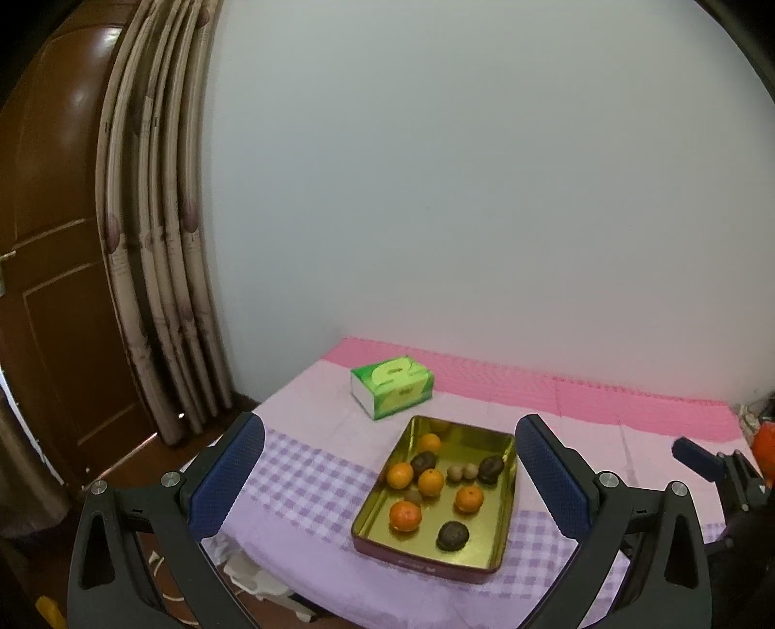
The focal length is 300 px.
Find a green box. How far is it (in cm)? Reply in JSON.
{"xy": [394, 385], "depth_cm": 52.2}
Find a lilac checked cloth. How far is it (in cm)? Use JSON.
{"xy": [302, 483], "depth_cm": 38.2}
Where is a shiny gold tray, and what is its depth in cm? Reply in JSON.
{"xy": [464, 444], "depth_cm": 45.5}
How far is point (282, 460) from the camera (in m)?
0.420
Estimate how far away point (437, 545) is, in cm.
29.5
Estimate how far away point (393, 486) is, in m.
0.370
